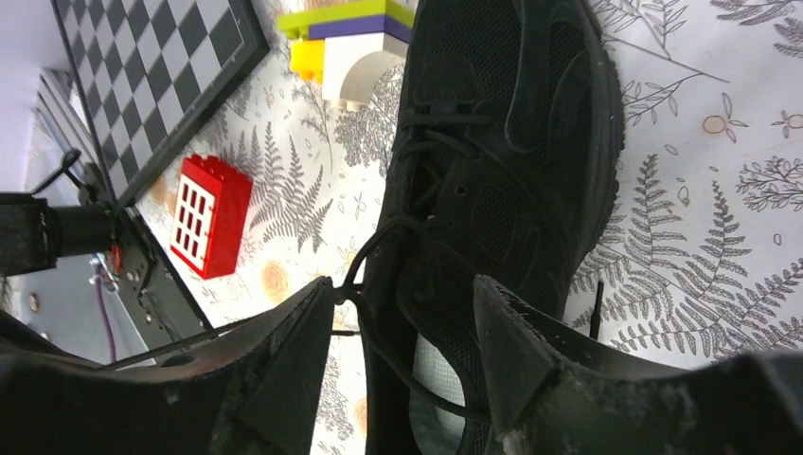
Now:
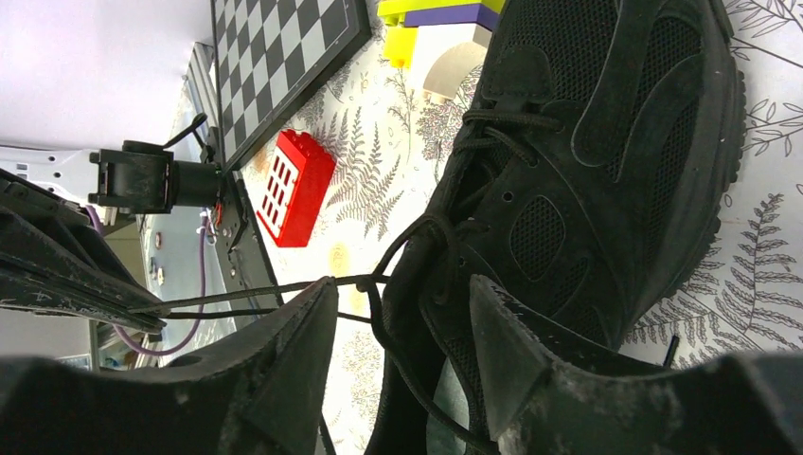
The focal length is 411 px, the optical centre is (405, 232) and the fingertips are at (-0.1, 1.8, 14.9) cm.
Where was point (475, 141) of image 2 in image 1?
[418, 145]
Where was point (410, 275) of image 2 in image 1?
[387, 277]
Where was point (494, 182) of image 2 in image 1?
[445, 179]
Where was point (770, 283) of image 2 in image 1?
[660, 225]
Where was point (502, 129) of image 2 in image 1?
[441, 130]
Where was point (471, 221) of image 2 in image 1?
[432, 218]
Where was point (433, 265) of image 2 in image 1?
[404, 265]
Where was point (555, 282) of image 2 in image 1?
[516, 258]
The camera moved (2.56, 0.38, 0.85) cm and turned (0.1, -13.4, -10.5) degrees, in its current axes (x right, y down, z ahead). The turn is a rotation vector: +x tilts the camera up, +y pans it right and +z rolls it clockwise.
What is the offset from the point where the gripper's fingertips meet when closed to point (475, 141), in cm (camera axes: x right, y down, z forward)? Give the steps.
Match in image 1: (418, 145)
Lens distortion: small
Corrected for the turn = (418, 145) rotated by (-0.1, 13.4, 10.5) degrees = (533, 155)
Shift in x = 533 - 475 = 58 px
Pixels from centre = 533 - 405 = 128 px
Depth = (focal length × move right - pixels from centre × move ahead) / shift = (411 × 2.56 - 128 × 0.85) / 58 = (1052.16 - 108.8) / 58 = 943.36 / 58 = 16.3 cm
Right of the camera = (x - centre x) × depth / focal length = (475 - 405) × 16.3 / 411 = 2.8 cm
Down from the camera = (y - centre y) × depth / focal length = (141 - 232) × 16.3 / 411 = -3.6 cm
Offset = (right, down, depth) - fingertips = (2.8, -3.6, 16.3) - (-0.1, 1.8, 14.9) = (2.9, -5.4, 1.4) cm
If I closed now, would that point be between the fingertips? no
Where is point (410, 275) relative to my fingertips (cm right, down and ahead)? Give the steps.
Match in image 1: (387, 277)
Lens distortion: small
Corrected for the turn = (387, 277) rotated by (-0.1, 13.4, 10.5) degrees = (475, 283)
Shift in x = 475 - 410 = 65 px
Pixels from centre = 475 - 405 = 70 px
Depth = (focal length × move right - pixels from centre × move ahead) / shift = (411 × 2.56 - 70 × 0.85) / 65 = (1052.16 - 59.5) / 65 = 992.66 / 65 = 15.3 cm
Right of the camera = (x - centre x) × depth / focal length = (410 - 405) × 15.3 / 411 = 0.2 cm
Down from the camera = (y - centre y) × depth / focal length = (275 - 232) × 15.3 / 411 = 1.6 cm
Offset = (right, down, depth) - fingertips = (0.2, 1.6, 15.3) - (-0.1, 1.8, 14.9) = (0.3, -0.2, 0.4) cm
If I closed now, would that point be between the fingertips? yes
